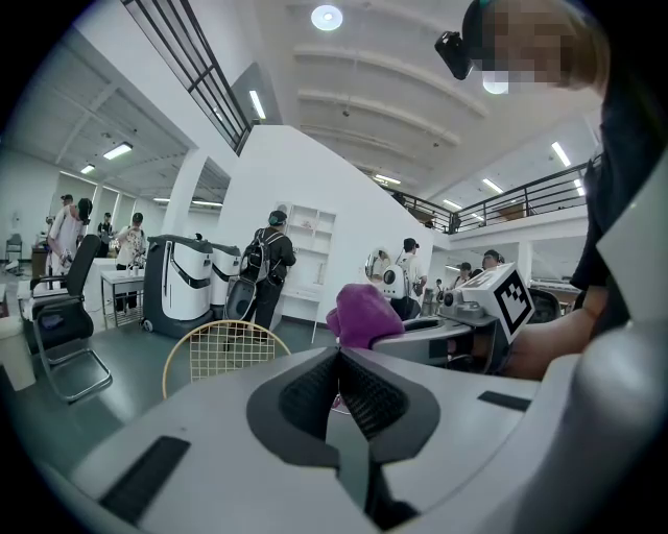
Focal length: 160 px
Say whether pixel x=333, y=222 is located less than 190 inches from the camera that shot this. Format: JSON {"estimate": true}
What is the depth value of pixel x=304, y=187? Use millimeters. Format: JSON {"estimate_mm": 2516}
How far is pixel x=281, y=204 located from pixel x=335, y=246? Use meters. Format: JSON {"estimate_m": 1.140}
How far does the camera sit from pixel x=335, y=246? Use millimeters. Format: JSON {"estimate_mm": 2570}
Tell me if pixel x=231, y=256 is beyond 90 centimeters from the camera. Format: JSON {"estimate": true}
